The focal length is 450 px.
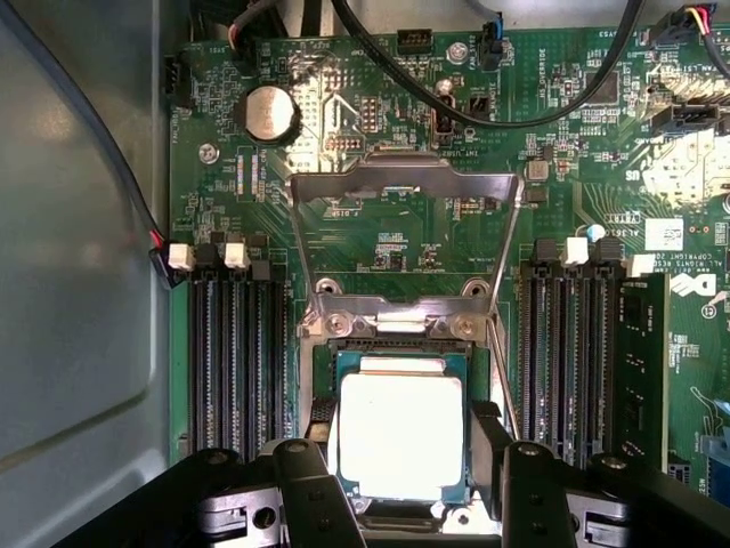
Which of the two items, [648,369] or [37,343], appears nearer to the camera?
[37,343]

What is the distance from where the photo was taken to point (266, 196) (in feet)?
0.563

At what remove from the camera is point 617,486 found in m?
0.089

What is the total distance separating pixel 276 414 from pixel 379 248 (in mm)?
73

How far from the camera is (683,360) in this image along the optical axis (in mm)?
160

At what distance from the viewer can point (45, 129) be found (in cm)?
11.5

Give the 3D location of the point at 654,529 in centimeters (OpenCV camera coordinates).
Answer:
(5.4, 4.6, 8.2)

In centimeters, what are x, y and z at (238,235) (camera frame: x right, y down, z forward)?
(-4.8, -1.7, 17.2)

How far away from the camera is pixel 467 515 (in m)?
0.162

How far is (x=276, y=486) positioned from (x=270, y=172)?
117 millimetres

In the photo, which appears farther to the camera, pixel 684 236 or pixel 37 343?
pixel 684 236

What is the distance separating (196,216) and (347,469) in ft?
0.357

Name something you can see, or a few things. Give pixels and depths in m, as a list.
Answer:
- motherboard (398, 246): 0.168 m
- socket (398, 344): 0.163 m
- cpu (400, 434): 0.147 m
- load plate (405, 183): 0.115 m

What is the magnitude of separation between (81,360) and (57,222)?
0.040 meters

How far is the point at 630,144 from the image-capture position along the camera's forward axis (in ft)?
0.526

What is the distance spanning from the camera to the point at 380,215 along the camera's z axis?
0.168 metres

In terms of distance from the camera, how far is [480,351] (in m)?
0.164

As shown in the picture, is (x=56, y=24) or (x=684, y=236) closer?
(x=56, y=24)
